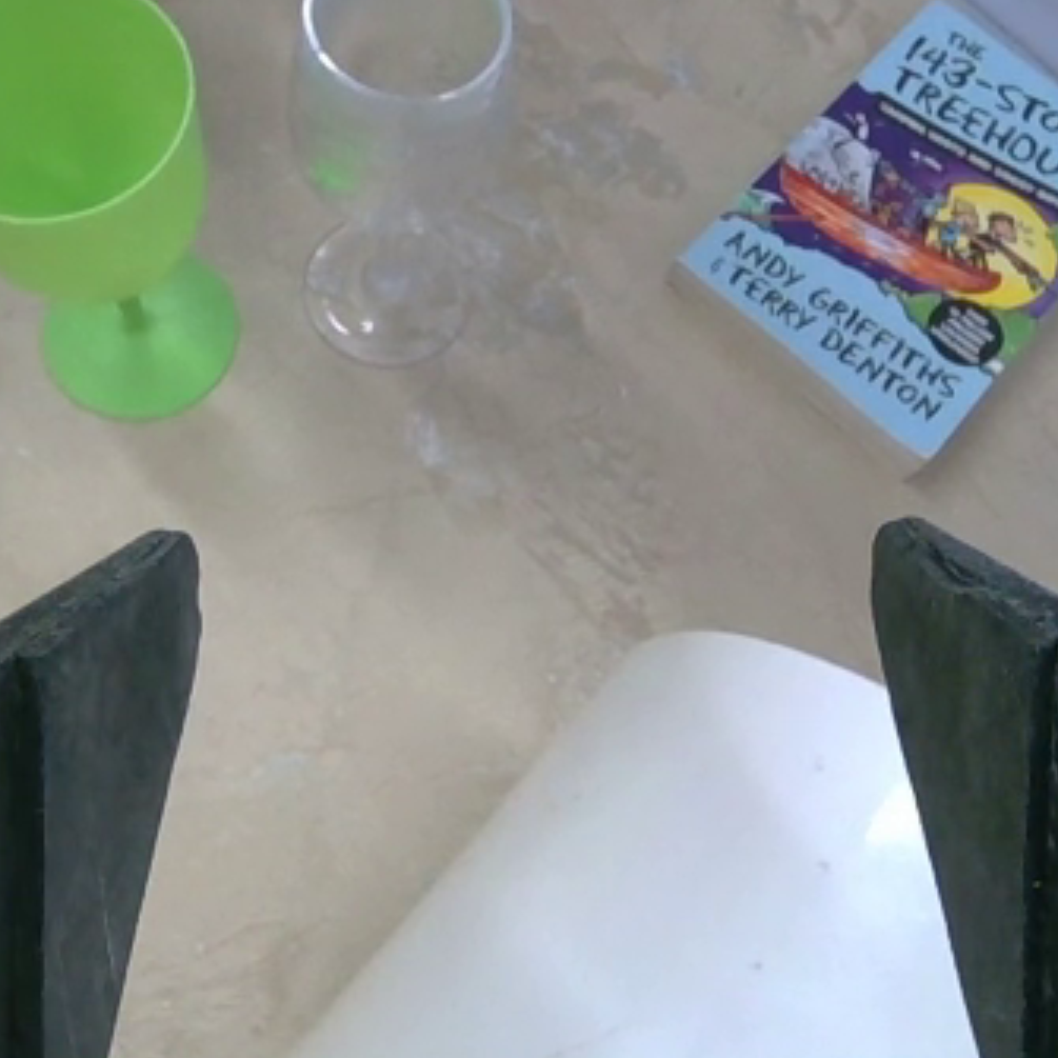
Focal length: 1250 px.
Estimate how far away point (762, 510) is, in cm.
49.9
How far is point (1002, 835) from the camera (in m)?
0.108
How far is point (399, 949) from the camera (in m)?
0.286
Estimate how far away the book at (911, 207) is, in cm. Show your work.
Physical span ≈ 12.9 cm
Edge pixels: (808, 124), (1044, 314)
Span in the image = √((1044 − 808)² + (314 − 124)²) = 303 px
Distance = focal length × physical span / span in the image = 1250 × 12.9 / 303 = 53.2 cm
